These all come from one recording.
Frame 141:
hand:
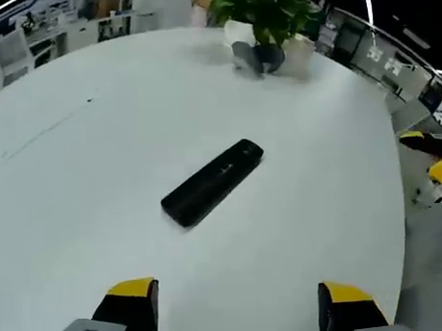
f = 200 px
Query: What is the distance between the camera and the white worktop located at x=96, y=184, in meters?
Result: 0.207 metres.
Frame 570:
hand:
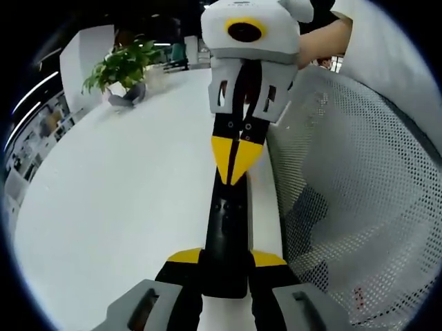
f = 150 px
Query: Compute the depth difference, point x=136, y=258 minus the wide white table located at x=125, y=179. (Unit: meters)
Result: -0.072 metres.
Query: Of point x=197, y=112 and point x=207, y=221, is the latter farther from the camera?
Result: No.
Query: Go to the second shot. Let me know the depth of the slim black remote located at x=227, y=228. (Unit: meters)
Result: 0.130 metres.
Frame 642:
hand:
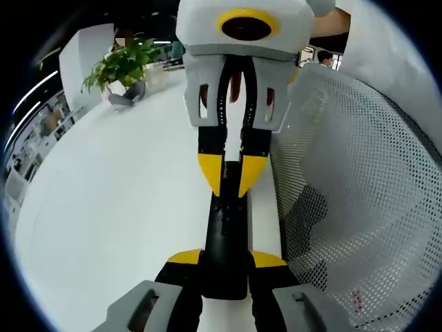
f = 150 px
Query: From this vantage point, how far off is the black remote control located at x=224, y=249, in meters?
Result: 0.122 metres.
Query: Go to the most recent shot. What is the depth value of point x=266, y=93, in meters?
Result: 0.099 metres.
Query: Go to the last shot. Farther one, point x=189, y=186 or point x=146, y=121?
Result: Point x=146, y=121.
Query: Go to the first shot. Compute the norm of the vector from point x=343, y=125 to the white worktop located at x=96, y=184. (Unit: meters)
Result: 0.498 metres.
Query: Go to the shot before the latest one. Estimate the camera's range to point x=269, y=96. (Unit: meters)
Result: 0.117 metres.
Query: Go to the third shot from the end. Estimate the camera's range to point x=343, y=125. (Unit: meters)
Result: 0.417 metres.
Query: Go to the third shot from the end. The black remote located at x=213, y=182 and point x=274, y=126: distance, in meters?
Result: 0.179 metres.
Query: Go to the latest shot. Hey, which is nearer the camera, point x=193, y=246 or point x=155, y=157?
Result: Point x=193, y=246.
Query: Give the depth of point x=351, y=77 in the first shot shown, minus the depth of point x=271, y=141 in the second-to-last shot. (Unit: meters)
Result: 0.683 metres.
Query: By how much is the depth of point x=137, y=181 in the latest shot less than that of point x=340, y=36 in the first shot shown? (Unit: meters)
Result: 3.733 metres.
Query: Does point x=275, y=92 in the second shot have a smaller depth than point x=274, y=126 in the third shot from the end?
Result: Yes.
